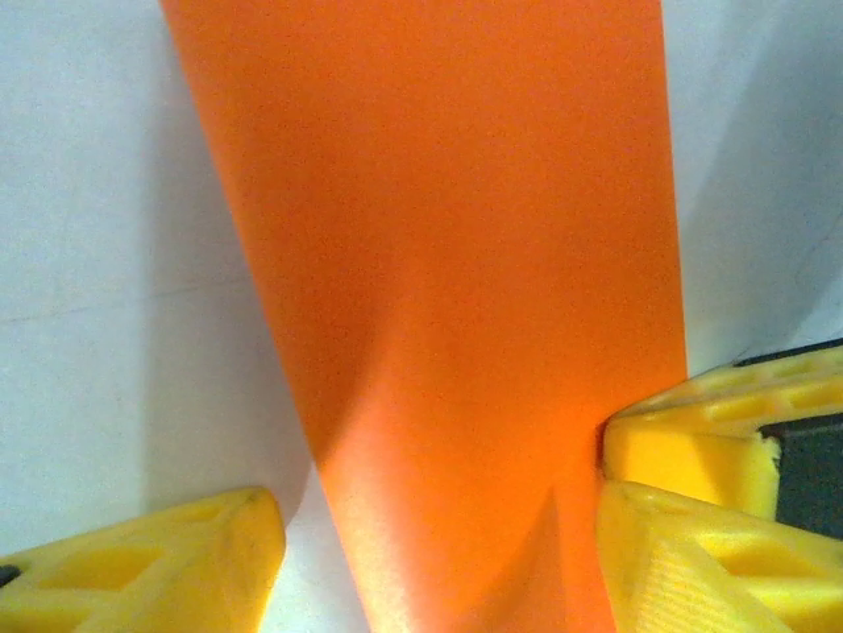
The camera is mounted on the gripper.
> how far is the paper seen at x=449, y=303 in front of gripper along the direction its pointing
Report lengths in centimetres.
About 1.9 cm.
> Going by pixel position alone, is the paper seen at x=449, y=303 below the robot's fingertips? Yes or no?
No.
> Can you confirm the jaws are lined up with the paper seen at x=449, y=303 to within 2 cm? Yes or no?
No.
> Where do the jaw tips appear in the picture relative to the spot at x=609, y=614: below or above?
Above.
